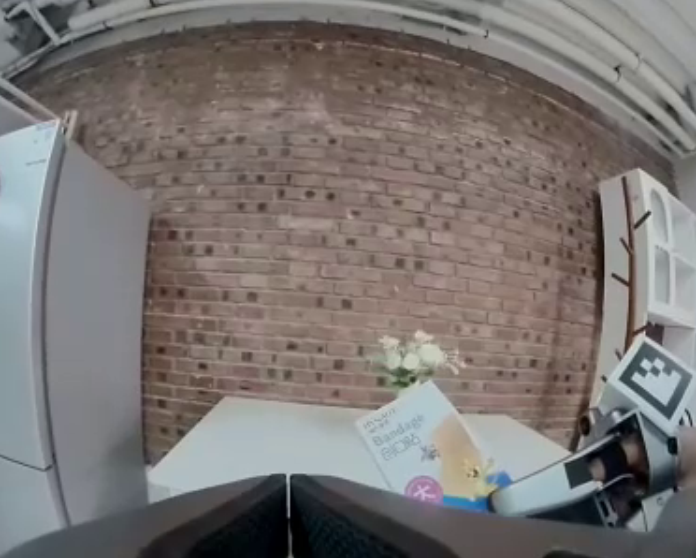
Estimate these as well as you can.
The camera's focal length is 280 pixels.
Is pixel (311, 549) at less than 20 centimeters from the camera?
yes
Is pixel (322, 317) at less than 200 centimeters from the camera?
yes
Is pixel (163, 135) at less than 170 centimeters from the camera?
yes
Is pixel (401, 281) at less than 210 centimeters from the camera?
yes
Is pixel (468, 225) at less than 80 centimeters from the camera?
no
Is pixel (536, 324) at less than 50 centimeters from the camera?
no
